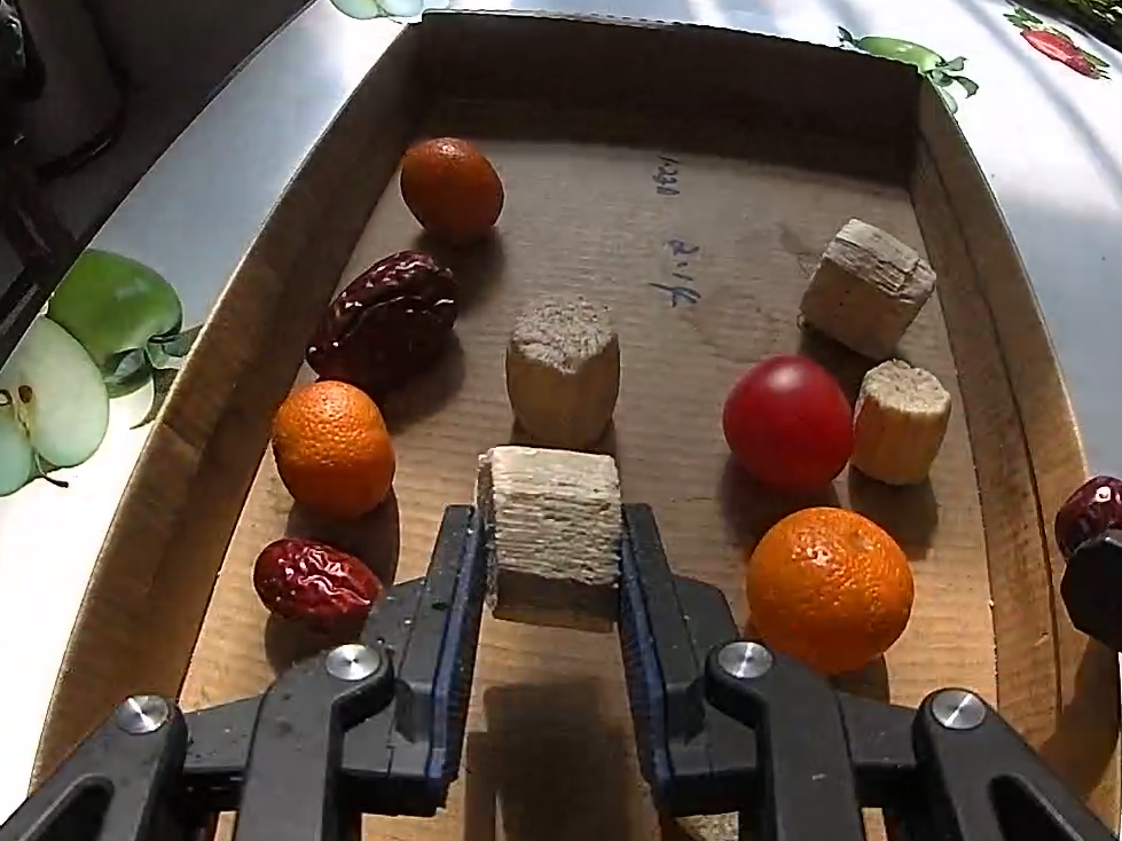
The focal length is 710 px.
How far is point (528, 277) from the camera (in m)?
0.209
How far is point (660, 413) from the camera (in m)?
0.179
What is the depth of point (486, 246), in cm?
21.8
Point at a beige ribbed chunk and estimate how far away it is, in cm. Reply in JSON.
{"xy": [549, 528], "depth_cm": 11.2}
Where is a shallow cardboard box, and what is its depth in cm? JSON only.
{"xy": [1011, 303], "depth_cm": 16.7}
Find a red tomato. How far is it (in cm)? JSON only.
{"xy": [787, 423], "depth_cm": 14.8}
